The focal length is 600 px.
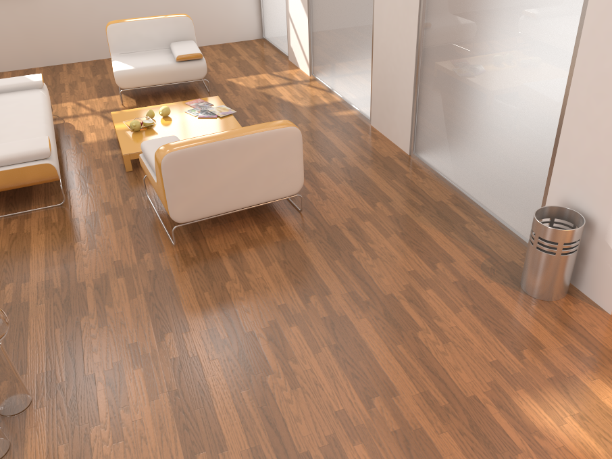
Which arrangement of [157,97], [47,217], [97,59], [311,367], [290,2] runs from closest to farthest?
[311,367] → [47,217] → [157,97] → [290,2] → [97,59]

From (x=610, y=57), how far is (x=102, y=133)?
4200 mm

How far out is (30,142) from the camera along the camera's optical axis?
4206 mm

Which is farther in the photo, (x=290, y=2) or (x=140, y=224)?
(x=290, y=2)

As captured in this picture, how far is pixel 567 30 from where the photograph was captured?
301cm

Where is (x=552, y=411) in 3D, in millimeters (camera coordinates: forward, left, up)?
(2590, -1071, -788)

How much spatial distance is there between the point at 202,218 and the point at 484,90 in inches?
76.0

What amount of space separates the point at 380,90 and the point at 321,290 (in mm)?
2342

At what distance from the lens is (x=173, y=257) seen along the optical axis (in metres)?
3.69

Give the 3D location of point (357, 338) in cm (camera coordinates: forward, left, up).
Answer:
(302, -26, -55)

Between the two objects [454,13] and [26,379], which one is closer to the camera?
[26,379]

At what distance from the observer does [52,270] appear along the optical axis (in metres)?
3.62

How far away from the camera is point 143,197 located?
4.38 metres

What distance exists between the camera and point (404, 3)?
440cm

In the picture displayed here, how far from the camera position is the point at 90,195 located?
4.42m

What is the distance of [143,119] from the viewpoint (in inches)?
204

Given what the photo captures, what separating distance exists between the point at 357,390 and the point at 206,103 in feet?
11.8

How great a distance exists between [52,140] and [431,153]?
2870 mm

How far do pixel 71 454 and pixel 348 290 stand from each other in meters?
1.62

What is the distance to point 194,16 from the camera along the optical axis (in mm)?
7633

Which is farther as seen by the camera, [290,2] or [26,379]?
[290,2]

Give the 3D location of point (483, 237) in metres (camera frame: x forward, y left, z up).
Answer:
(3.77, -1.12, -0.05)

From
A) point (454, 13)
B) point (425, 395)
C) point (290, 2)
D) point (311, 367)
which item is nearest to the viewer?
point (425, 395)
